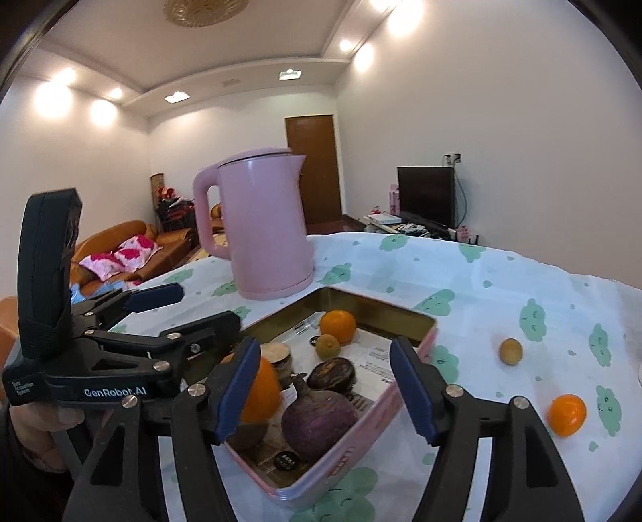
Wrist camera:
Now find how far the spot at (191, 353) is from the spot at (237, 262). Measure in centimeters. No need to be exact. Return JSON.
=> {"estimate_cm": 29}
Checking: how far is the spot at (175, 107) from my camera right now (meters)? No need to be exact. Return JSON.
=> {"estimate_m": 3.09}
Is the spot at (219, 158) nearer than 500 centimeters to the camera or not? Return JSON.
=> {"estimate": true}
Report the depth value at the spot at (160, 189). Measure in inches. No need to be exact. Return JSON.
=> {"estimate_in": 130}
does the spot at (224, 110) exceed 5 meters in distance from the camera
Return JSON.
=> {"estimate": false}
